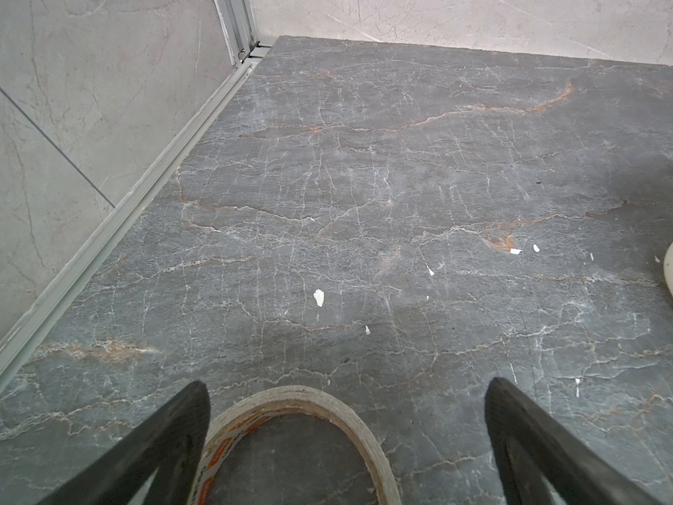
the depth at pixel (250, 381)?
15.0 cm
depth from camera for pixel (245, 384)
14.9 cm
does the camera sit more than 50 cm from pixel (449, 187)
nope
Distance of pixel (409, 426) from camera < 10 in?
yep
